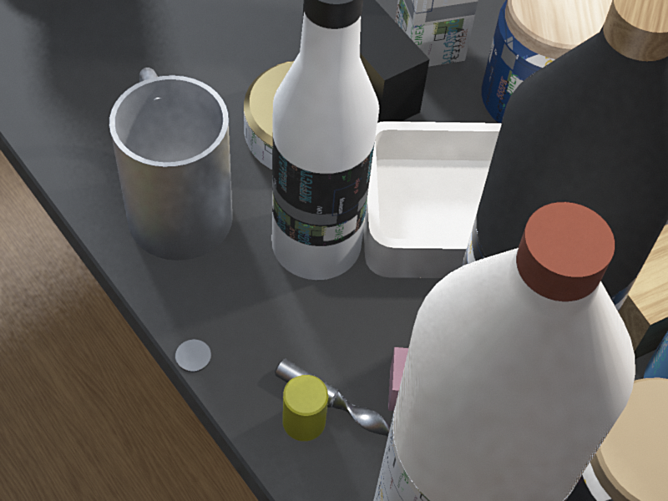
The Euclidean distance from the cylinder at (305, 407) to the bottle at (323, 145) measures 15 cm.
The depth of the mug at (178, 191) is 65 cm.
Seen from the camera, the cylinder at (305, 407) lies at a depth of 62 cm.
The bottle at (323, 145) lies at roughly 60 cm from the camera.
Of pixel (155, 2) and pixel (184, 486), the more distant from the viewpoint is pixel (184, 486).
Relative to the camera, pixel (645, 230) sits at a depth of 49 cm.
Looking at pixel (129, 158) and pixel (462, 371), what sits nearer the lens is pixel (462, 371).
